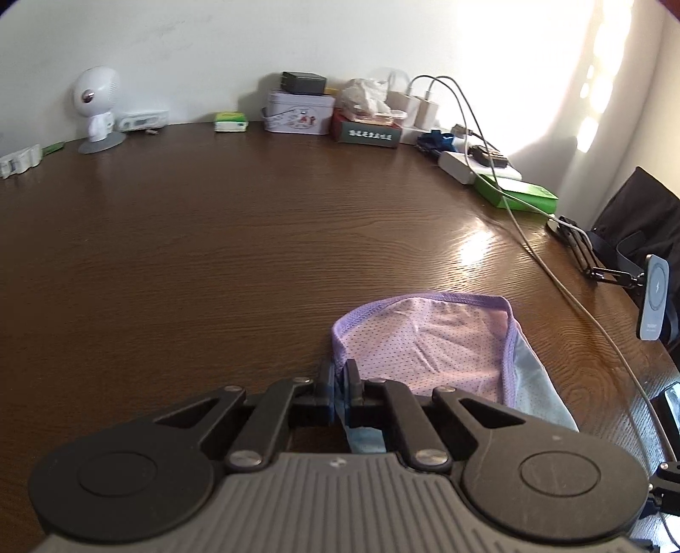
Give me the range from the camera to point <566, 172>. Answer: 73.8 cm
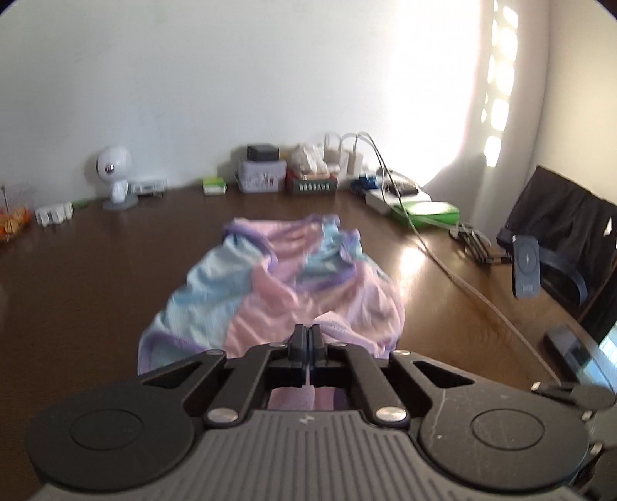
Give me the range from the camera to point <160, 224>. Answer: 46.2 cm
